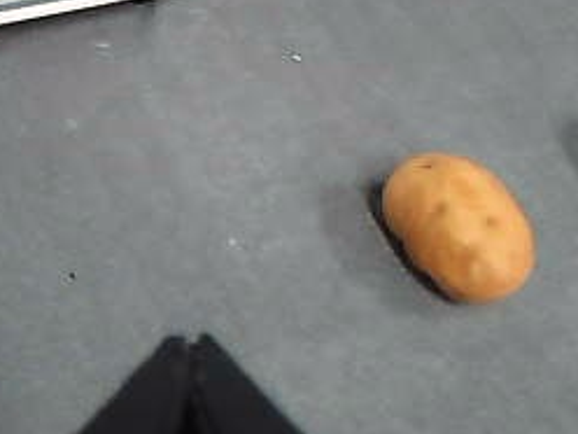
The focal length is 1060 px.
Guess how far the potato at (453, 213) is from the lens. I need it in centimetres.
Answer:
55 centimetres
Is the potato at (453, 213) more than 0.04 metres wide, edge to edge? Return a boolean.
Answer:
true
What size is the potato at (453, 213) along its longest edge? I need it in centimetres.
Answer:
9 centimetres
